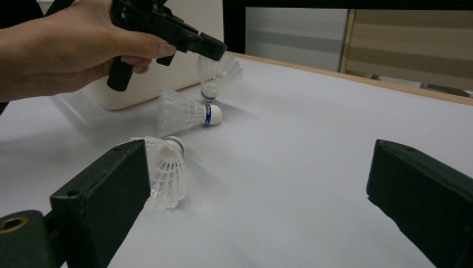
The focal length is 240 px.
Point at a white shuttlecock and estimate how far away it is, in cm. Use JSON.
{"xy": [183, 114], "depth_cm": 28.4}
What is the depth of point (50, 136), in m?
0.305
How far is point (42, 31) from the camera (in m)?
0.207
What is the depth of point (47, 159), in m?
0.262
